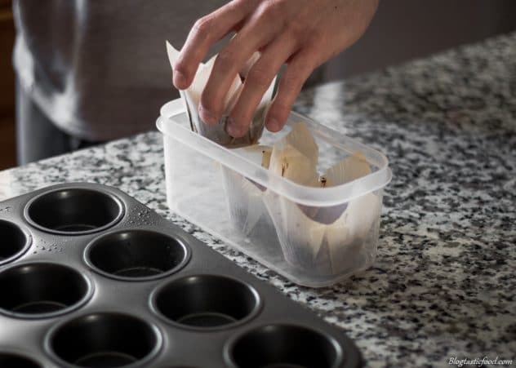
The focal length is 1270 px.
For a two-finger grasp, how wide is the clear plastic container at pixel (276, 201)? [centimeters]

10.2

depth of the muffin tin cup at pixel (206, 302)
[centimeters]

82.5

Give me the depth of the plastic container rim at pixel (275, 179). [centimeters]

83.0

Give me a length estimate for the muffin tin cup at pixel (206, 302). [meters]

0.071

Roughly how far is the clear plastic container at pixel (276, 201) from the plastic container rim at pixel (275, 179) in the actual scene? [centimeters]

1.7

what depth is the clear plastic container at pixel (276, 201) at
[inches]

33.0

